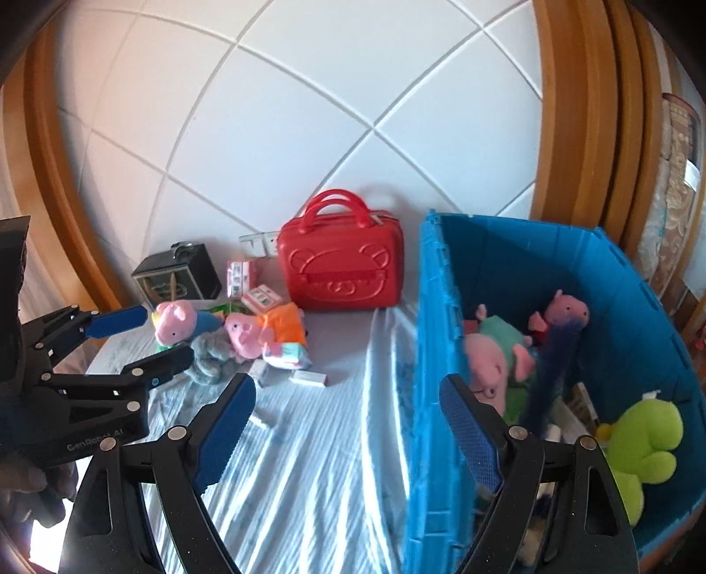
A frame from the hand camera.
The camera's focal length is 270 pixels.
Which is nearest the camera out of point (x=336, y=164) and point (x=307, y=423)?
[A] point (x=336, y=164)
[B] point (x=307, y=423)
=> B
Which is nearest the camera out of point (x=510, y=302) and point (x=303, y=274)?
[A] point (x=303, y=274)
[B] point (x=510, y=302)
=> B
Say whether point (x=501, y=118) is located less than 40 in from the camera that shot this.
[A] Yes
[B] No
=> A
